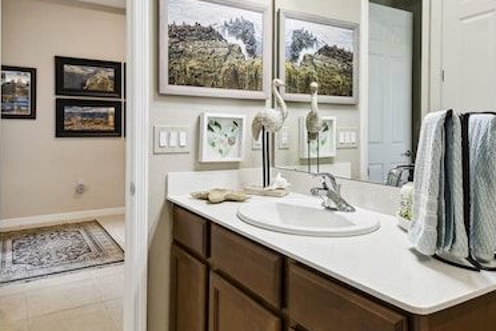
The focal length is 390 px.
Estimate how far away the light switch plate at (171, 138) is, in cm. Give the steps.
Edges: (153, 139), (189, 139)
True size ≈ 16.4 cm
Size in pixels = 189 - 153 = 36 px
Distance from the camera = focal length * true size / size in pixels = 390 * 16.4 / 36 = 177.7 cm
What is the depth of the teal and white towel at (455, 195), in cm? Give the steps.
Edges: (453, 111), (452, 259)
True size ≈ 35.4 cm
Size in pixels = sqrt((453 - 452)^2 + (259 - 111)^2) = 148 px
Distance from the camera = focal length * true size / size in pixels = 390 * 35.4 / 148 = 93.3 cm
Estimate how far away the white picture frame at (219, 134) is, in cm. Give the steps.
Edges: (222, 113), (222, 162)
True size ≈ 23.8 cm
Size in pixels = 162 - 113 = 49 px
Distance from the camera = focal length * true size / size in pixels = 390 * 23.8 / 49 = 189.4 cm
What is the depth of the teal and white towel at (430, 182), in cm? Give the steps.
Edges: (435, 111), (421, 254)
True size ≈ 34.9 cm
Size in pixels = sqrt((435 - 421)^2 + (254 - 111)^2) = 144 px
Distance from the camera = focal length * true size / size in pixels = 390 * 34.9 / 144 = 94.5 cm
